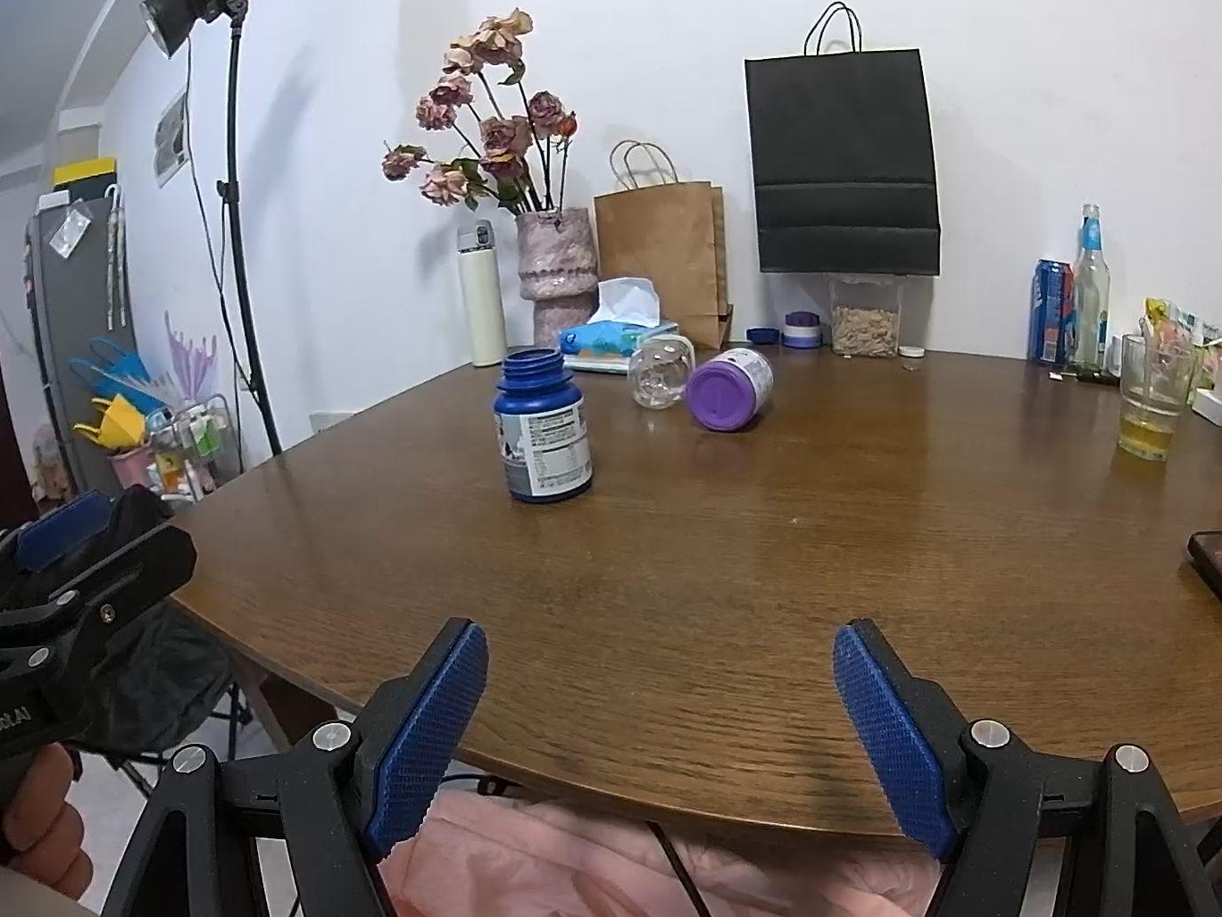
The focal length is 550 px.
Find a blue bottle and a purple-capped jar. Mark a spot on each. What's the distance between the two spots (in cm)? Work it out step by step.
Blue bottle: at (537, 406), depth ~ 35.1 cm
Purple-capped jar: at (731, 387), depth ~ 46.3 cm
Gap in the image plane ~ 14.4 cm
Depth gap = 46.3 - 35.1 = 11.2 cm
Distance = sqrt(gap in the image plane**2 + depth gap**2) = sqrt(14.4**2 + 11.2**2) = 18.2 cm
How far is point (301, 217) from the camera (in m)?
1.076
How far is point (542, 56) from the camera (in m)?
0.767
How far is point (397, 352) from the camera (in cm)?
114.0
